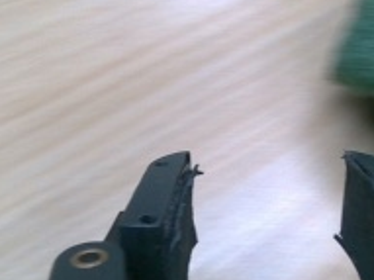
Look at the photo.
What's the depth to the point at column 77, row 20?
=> ~8.3 in
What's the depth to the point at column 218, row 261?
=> ~5.8 in
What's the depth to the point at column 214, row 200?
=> ~6.3 in
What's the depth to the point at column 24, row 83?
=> ~7.6 in
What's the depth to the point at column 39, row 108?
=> ~7.3 in
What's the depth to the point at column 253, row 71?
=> ~7.6 in
